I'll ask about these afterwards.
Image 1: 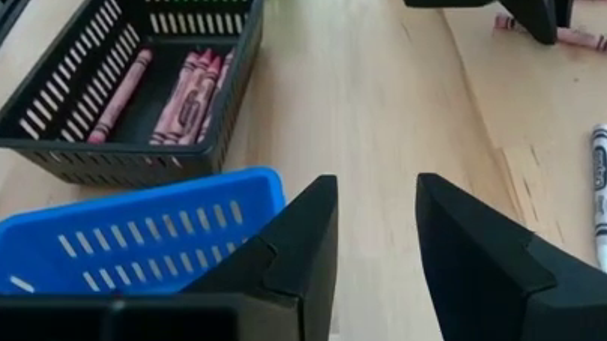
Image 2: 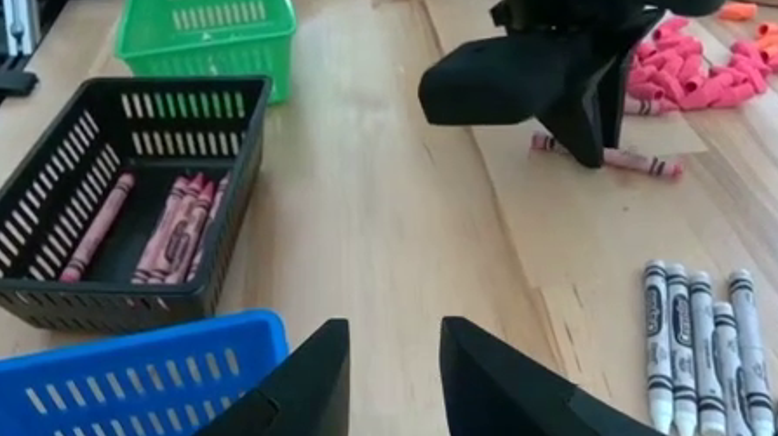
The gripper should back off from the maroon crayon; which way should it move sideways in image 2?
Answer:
right
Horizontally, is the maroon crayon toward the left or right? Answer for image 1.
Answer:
left
